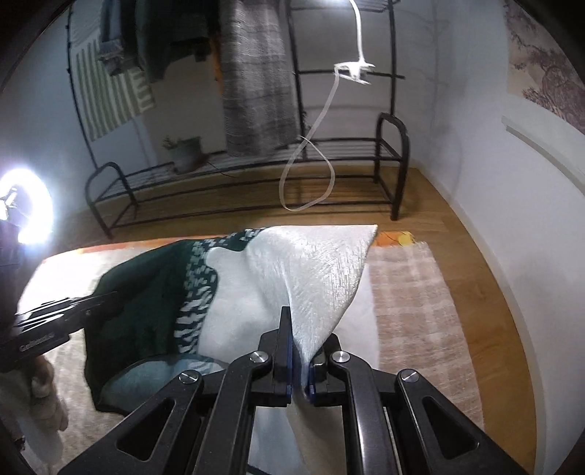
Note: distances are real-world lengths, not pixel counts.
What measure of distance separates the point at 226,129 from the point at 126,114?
1.866ft

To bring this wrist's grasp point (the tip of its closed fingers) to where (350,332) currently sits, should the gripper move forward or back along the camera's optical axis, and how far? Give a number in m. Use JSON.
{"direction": "forward", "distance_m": 0.045}

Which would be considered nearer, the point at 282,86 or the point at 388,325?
the point at 388,325

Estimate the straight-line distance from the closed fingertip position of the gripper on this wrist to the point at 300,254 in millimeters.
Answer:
38

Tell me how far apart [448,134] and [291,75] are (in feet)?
2.628

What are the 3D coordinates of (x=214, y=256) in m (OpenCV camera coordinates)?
(-0.066, 0.002, 0.178)

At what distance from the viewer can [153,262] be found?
0.170 meters

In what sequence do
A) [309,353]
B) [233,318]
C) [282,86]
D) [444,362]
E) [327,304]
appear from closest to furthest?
1. [309,353]
2. [327,304]
3. [233,318]
4. [444,362]
5. [282,86]

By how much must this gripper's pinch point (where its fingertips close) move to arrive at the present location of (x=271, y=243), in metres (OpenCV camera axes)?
(-0.017, -0.044, 0.029)

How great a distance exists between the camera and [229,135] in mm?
552

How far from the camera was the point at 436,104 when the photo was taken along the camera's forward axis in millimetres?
818

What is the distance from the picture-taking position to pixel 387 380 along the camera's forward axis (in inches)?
2.69

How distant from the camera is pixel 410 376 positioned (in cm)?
6.4

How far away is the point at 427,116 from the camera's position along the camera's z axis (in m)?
0.912

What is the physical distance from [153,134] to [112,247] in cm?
109.4

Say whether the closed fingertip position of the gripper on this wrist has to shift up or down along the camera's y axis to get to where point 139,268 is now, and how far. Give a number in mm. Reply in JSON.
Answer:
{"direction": "up", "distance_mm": 24}

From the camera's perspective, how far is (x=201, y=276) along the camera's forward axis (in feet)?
0.568

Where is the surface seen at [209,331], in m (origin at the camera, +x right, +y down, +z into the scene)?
(-0.059, 0.054, 0.142)

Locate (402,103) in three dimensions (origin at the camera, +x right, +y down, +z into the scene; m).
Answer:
(0.583, -0.808, 0.908)

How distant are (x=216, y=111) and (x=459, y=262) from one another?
134.8cm

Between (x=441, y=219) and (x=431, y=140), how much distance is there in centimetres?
52.9

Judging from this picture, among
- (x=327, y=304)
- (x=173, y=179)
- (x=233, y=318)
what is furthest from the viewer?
(x=173, y=179)

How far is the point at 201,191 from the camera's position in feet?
3.658

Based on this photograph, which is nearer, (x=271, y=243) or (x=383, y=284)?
(x=271, y=243)

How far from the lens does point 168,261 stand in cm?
17.6

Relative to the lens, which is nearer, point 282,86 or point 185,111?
point 282,86

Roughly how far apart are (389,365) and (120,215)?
146.5cm
